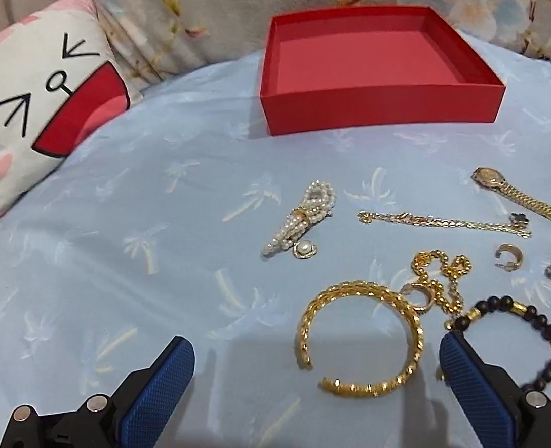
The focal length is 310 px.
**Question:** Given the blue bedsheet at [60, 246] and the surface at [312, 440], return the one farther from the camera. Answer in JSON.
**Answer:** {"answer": "blue bedsheet at [60, 246]"}

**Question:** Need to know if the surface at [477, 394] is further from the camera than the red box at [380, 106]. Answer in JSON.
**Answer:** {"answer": false}

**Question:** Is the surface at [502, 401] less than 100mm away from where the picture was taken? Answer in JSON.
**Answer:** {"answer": true}

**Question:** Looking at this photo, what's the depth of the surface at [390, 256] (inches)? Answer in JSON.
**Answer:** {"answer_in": 6.6}

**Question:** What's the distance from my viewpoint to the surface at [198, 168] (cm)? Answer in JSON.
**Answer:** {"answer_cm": 28.2}

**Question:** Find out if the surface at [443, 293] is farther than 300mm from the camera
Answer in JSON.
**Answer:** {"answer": false}

